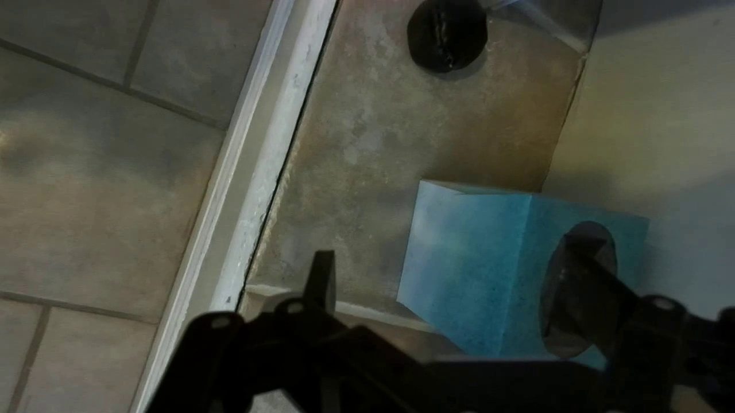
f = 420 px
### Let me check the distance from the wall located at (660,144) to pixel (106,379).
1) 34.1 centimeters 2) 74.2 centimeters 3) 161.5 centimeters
2

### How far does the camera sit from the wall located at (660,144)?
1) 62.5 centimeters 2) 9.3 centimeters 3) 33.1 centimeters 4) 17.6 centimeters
3

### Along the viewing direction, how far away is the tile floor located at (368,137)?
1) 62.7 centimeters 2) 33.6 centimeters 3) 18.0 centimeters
2

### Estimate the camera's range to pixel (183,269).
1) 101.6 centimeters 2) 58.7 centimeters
2

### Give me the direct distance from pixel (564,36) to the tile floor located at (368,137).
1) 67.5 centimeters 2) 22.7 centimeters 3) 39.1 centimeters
2

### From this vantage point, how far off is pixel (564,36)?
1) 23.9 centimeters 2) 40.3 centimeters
2

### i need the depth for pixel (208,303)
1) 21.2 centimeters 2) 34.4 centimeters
2

